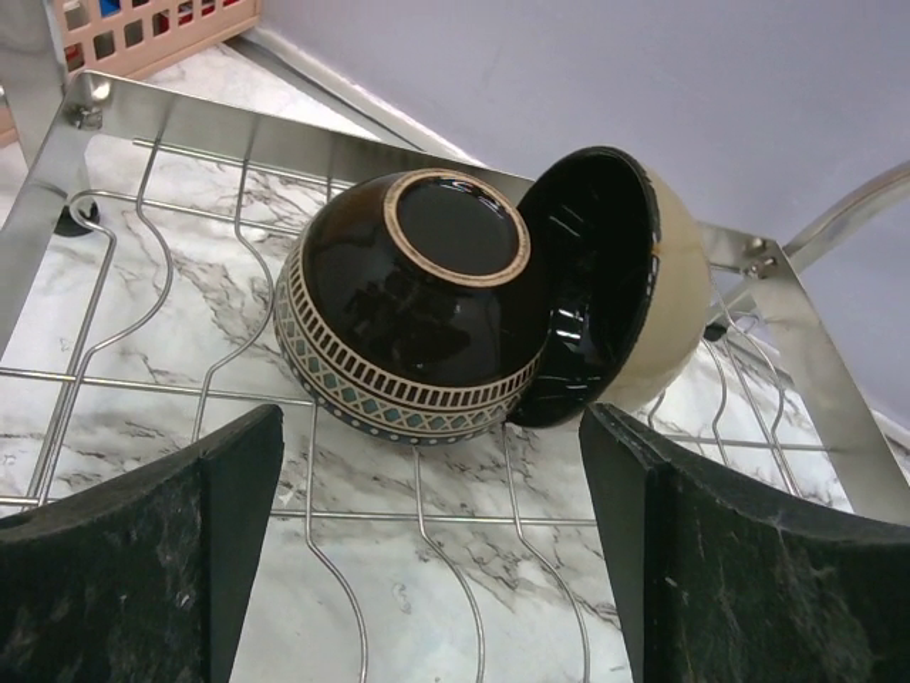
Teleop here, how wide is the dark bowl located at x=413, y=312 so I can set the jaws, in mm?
The dark bowl located at x=413, y=312: about 99 mm.
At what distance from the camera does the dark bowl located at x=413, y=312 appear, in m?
Approximately 0.179 m.
